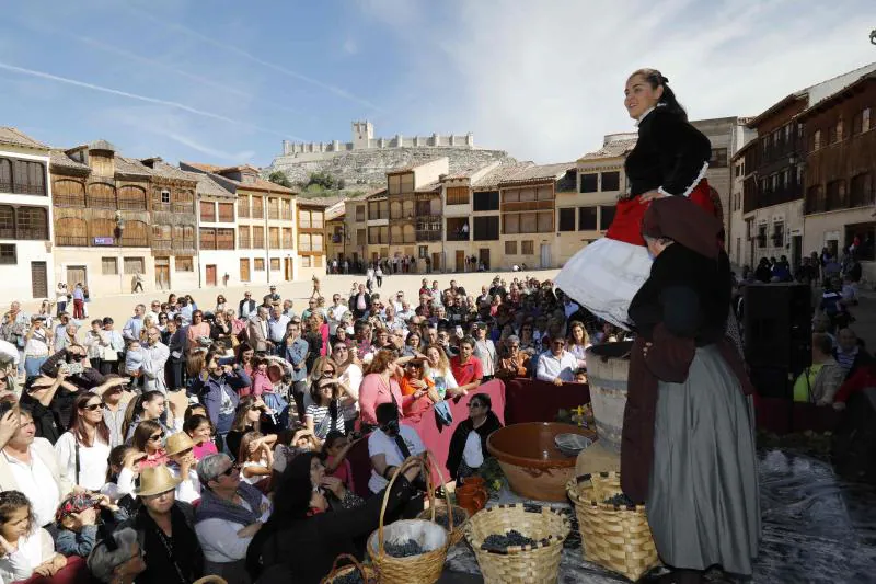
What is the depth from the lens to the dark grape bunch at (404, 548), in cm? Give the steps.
Edge pixels: (385, 551), (422, 547)
Real size across the view ~ 20.5 cm
Size in the image = sqrt((422 - 385)**2 + (551 - 547)**2) = 37 px
Focal length ~ 590 px
Distance from the camera = focal length * real size / size in the image = 590 * 20.5 / 37 = 326.9 cm
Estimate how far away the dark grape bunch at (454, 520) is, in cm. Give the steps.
Edge pixels: (435, 517), (465, 517)
Real size across the view ~ 19.6 cm
Size in the image = 465 - 435 = 30 px
Distance from the camera = focal length * real size / size in the image = 590 * 19.6 / 30 = 385.5 cm
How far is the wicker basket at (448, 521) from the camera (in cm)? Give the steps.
Edge pixels: (426, 502), (463, 535)
Real size across the view ~ 28.1 cm
Size in the image = sqrt((463 - 426)**2 + (535 - 502)**2) = 50 px
Distance from the camera = focal length * real size / size in the image = 590 * 28.1 / 50 = 331.6 cm
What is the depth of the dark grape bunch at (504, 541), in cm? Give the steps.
Edge pixels: (481, 548), (532, 538)
Real size across the view ~ 27.2 cm
Size in the image = sqrt((532 - 481)**2 + (548 - 538)**2) = 52 px
Distance from the camera = focal length * real size / size in the image = 590 * 27.2 / 52 = 308.6 cm
